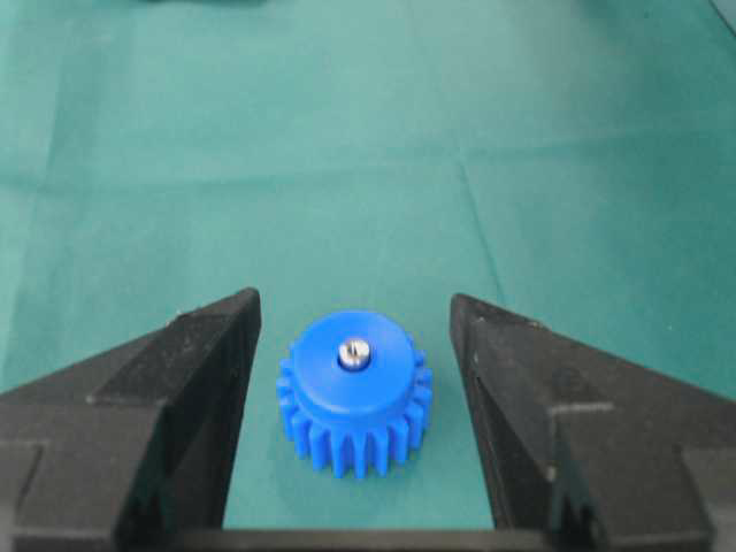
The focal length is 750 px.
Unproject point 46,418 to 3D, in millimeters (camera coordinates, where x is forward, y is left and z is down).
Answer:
(90, 38, 16)

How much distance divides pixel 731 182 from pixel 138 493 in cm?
41.6

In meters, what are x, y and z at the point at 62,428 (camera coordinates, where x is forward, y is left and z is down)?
(0.087, 0.035, 0.017)

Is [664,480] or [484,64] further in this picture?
[484,64]

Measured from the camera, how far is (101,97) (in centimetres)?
47.2

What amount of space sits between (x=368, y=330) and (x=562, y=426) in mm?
211

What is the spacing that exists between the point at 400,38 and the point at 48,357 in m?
0.31

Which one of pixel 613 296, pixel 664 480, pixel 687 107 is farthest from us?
pixel 687 107

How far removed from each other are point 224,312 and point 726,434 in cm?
8.3

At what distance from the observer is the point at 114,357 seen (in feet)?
0.36

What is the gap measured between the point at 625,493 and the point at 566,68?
0.45 m

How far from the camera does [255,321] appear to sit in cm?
15.0

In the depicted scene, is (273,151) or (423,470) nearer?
(423,470)

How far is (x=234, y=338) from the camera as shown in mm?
133

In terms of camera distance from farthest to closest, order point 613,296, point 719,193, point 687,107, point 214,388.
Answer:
point 687,107 → point 719,193 → point 613,296 → point 214,388

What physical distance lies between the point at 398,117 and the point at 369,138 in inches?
1.03

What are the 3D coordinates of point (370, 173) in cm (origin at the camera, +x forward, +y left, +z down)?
(42.8, -0.4, -6.5)

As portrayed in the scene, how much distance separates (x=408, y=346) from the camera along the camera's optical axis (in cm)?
30.3

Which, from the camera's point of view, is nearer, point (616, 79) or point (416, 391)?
point (416, 391)

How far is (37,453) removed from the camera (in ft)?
0.27

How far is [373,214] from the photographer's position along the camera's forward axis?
40.8 cm

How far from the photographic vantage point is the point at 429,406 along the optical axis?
310 millimetres

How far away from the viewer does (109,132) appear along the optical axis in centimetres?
45.1
